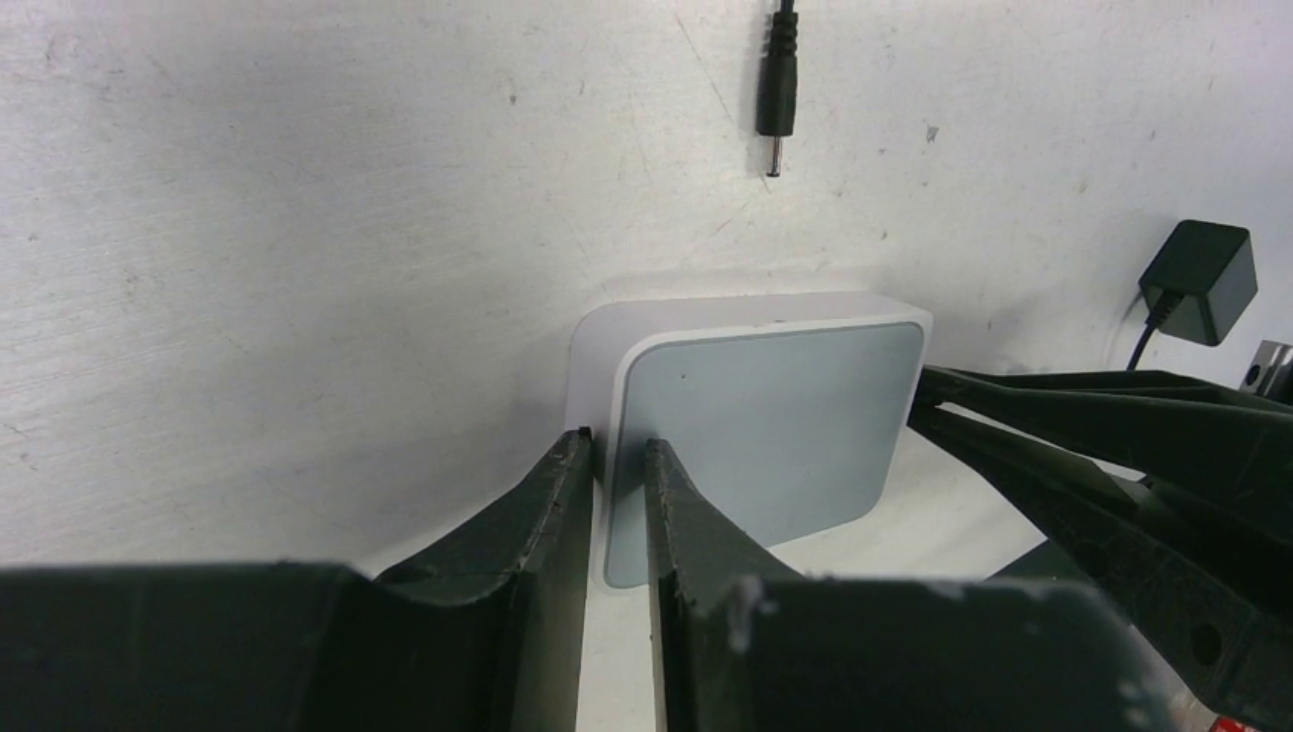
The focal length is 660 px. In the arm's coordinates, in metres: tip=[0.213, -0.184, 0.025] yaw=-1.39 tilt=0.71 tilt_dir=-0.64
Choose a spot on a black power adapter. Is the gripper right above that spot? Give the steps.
Black power adapter: at (1200, 275)
Going straight down, the gripper lands at: (620, 449)
Error right in the picture ≈ 0.274 m
Error up in the picture ≈ 0.003 m
Picture right, in the arm's axes = (cos(yaw), sin(yaw)) = (cos(-1.39), sin(-1.39)) = (0.180, -0.984)
Picture up, in the arm's axes = (-sin(yaw), cos(yaw)) = (0.984, 0.180)
Move = error right × picture right + error up × picture up = 0.274 × (0.180, -0.984) + 0.003 × (0.984, 0.180) = (0.052, -0.269) m
New position = tip + move = (0.213, -0.184) + (0.052, -0.269) = (0.265, -0.453) m
Distance to move = √(0.052² + (-0.269)²) = 0.274 m
Lined up (within 0.02 m)? 0.274 ≥ 0.02, so no
